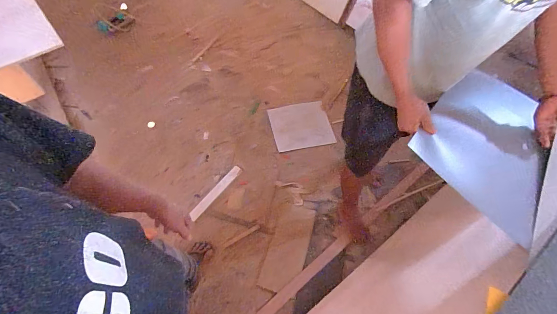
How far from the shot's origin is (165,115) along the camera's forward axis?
1676 millimetres

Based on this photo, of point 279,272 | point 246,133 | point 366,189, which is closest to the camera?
point 279,272

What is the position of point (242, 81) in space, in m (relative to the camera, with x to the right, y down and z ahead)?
(-0.224, -0.466, 1.809)

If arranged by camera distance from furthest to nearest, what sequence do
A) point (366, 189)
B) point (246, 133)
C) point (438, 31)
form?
point (246, 133) > point (366, 189) > point (438, 31)

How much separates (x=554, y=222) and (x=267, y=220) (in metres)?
1.084

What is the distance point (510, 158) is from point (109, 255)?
38.32 inches

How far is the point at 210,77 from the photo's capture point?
1.837 metres

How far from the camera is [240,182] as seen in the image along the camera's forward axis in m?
1.596

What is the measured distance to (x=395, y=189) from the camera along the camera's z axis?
1527mm

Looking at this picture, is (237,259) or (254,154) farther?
(254,154)

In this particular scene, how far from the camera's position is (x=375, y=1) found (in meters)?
0.625

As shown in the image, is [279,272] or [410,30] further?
[279,272]

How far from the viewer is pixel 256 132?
1.729 metres

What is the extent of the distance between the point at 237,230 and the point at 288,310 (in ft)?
1.430

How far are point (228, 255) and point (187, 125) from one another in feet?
2.521

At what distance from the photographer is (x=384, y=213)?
1488 mm

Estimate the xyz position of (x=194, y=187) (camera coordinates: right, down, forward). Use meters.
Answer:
(-0.452, 0.165, 1.582)

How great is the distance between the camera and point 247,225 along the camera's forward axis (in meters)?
1.482

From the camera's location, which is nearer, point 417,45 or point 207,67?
point 417,45

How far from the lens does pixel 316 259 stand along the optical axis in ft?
4.521

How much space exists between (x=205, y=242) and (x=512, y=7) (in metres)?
1.352

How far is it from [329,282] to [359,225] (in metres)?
0.315

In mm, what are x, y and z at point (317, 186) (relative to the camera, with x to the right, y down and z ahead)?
(206, 159, 1555)
